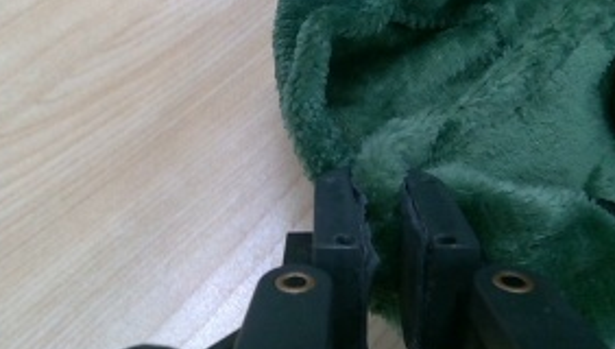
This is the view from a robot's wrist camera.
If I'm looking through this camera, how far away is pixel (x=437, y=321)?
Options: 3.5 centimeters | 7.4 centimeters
7.4 centimeters

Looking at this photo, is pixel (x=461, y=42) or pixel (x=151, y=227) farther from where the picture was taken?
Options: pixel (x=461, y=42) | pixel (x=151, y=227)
pixel (x=151, y=227)

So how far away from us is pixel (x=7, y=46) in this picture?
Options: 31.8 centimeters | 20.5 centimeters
20.5 centimeters

